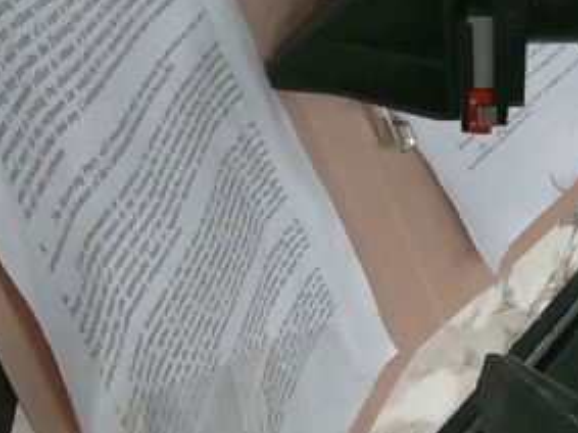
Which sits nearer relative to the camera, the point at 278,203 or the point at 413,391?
the point at 278,203

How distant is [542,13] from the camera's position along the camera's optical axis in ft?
0.848

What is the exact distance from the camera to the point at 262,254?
1.092 ft

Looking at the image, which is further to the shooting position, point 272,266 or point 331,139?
point 331,139

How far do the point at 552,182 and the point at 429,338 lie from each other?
4.58 inches

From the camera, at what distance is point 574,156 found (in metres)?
0.461

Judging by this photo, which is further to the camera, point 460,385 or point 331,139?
point 460,385

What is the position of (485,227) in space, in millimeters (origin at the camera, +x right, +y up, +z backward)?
(105, -6, -428)

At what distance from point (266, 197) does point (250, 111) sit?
36 millimetres

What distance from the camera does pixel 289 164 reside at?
350 mm

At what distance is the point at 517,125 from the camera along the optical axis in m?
0.429

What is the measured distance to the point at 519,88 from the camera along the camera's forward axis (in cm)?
27.3

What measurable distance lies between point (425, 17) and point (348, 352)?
166 mm

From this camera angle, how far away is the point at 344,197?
1.224ft

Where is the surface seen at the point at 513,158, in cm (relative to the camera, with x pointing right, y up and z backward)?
(12.1, 3.1, -43.3)

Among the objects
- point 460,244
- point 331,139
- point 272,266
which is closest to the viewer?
point 272,266

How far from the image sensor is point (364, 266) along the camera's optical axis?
38.7 cm

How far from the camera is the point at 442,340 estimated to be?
1.400 ft

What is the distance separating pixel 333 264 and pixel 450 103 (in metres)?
0.105

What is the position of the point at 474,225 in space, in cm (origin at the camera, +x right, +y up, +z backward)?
(9.8, -0.5, -42.3)

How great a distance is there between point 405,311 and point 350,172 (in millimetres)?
82

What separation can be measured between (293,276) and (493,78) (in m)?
0.125

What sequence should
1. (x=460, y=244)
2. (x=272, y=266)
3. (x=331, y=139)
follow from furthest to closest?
(x=460, y=244) > (x=331, y=139) > (x=272, y=266)
